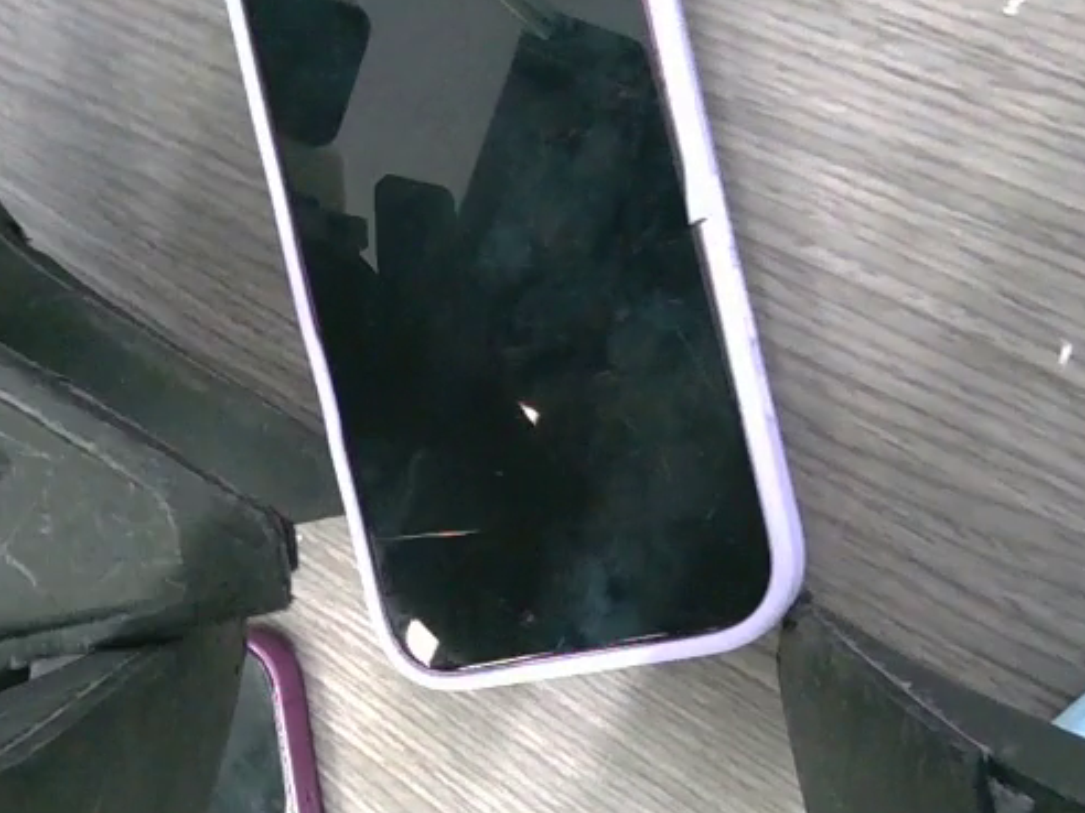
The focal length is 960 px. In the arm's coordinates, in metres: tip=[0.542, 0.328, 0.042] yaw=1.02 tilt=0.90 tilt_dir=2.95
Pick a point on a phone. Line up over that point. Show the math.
Phone: pixel (481, 120)
Where the gripper would land: (530, 611)
Error right in the image: about -0.006 m
Error up in the image: about 0.079 m
Image right, in the arm's axes = (cos(yaw), sin(yaw)) = (cos(1.02), sin(1.02)) = (0.523, 0.852)
Image up, in the arm's axes = (-sin(yaw), cos(yaw)) = (-0.852, 0.523)
Move = error right * image right + error up * image up = -0.006 * (0.523, 0.852) + 0.079 * (-0.852, 0.523) = (-0.070, 0.036) m
Goal = tip + move = (0.542, 0.328) + (-0.070, 0.036) = (0.472, 0.364) m
Distance to move = sqrt((-0.070)^2 + 0.036^2) = 0.079 m
Lined up before moving (within 0.02 m)? 0.079 >= 0.02, so no
